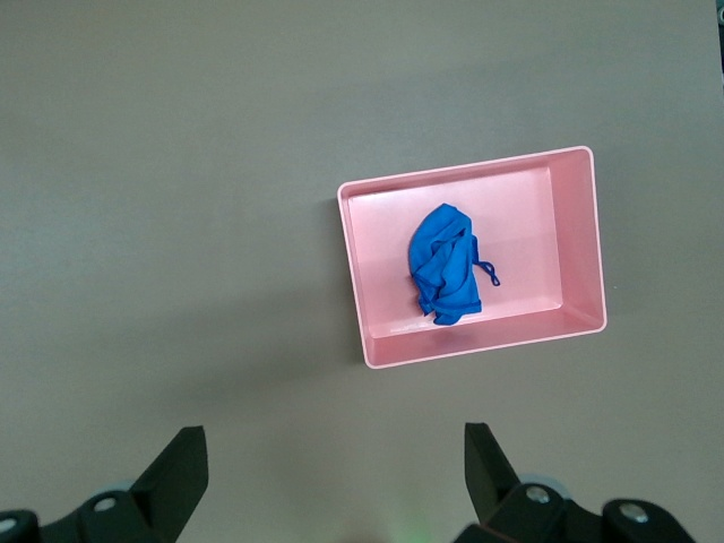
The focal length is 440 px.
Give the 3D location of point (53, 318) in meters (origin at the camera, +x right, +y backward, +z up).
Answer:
(-0.460, -0.641, -0.067)

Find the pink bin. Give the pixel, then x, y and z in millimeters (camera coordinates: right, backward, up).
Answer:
[369, 295], at (7, -653, -34)

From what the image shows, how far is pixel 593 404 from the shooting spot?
0.68 metres

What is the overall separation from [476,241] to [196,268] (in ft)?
1.33

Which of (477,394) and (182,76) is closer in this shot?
(182,76)

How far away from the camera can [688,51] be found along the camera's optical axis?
60.4 cm

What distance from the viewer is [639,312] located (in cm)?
66.1

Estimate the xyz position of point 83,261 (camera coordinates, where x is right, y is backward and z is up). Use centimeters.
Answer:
(-40.9, -63.0, 1.7)

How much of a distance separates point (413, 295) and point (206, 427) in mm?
378

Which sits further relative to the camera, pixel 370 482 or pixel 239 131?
pixel 370 482

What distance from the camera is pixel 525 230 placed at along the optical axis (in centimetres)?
64.2

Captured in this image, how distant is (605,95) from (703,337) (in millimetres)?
400

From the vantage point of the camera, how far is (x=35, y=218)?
24.36 inches

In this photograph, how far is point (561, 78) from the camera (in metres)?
0.61

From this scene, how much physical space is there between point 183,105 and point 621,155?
622 millimetres

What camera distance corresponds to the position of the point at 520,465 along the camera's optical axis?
696 millimetres

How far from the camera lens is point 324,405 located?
67.3 centimetres
